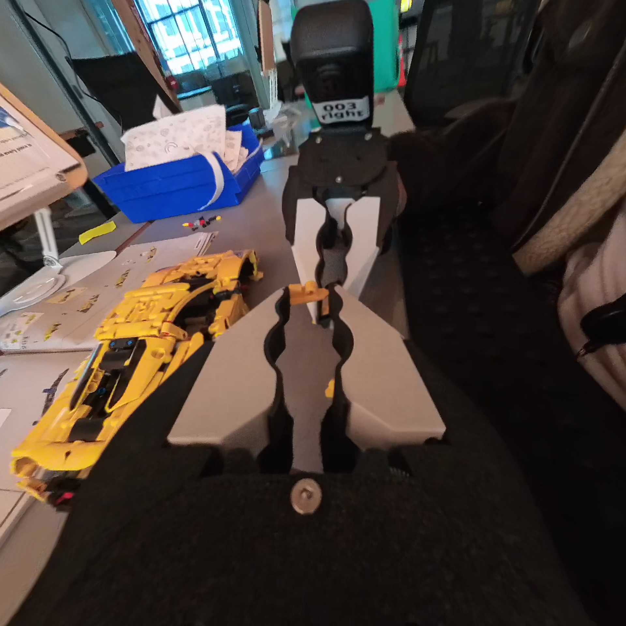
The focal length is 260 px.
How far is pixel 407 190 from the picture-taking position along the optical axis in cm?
31.1

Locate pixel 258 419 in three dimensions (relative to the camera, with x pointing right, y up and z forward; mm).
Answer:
(-14, -27, 68)

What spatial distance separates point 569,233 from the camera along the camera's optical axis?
232 millimetres

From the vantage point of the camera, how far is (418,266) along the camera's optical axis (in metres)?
0.262

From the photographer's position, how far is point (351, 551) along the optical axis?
0.141 ft

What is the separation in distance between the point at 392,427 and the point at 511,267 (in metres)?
0.239

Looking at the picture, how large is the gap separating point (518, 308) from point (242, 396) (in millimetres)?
221

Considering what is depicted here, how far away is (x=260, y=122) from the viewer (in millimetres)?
1137

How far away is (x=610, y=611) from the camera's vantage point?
0.099 meters

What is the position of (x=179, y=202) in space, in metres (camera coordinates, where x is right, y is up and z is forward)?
(-0.275, 0.228, 0.541)

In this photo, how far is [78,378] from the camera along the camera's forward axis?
210 mm

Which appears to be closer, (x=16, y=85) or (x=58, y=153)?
(x=58, y=153)

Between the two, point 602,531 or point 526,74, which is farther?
point 526,74

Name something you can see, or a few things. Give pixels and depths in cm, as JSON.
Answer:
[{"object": "yellow lego car", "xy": [135, 352], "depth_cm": 19.4}, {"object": "grey table", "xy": [267, 206], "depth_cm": 49.8}]

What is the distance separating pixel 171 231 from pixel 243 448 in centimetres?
55.2

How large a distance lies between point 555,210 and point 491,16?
43.22 inches

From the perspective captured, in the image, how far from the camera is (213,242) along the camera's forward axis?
0.439 m

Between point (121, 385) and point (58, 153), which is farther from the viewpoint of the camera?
point (58, 153)
